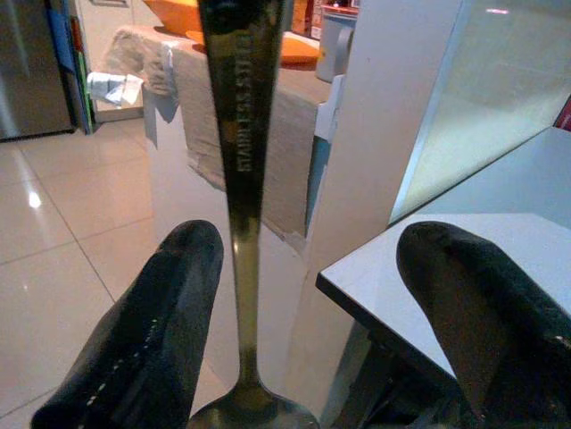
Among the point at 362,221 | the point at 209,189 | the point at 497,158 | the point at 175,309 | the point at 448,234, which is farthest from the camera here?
the point at 209,189

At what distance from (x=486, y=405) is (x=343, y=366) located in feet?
1.47

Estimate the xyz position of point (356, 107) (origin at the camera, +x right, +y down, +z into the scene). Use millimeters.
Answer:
(67, -96, 343)

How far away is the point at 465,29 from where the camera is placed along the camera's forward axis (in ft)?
0.89

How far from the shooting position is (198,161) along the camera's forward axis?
678 mm

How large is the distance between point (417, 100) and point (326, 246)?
20.4 centimetres

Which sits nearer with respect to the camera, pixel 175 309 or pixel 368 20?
pixel 175 309

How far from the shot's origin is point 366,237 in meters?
0.38

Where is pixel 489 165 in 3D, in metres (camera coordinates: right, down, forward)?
(0.292, -0.062, 0.516)

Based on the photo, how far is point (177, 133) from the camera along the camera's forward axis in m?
0.73

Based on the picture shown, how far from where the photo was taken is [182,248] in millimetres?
84

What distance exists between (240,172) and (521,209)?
1.487 ft

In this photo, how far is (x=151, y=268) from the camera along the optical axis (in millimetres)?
75

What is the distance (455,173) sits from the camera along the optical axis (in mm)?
416

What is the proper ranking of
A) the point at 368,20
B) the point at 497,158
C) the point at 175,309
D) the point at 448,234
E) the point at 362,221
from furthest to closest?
the point at 497,158 > the point at 362,221 > the point at 368,20 > the point at 448,234 > the point at 175,309

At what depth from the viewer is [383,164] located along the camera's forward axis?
0.34 metres

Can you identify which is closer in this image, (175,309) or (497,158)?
(175,309)

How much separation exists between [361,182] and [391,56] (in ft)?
0.39

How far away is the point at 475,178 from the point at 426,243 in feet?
1.47

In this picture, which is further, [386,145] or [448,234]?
[386,145]

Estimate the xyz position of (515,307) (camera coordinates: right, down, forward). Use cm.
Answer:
(4.0, 1.7, 6.3)

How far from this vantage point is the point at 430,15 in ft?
0.88
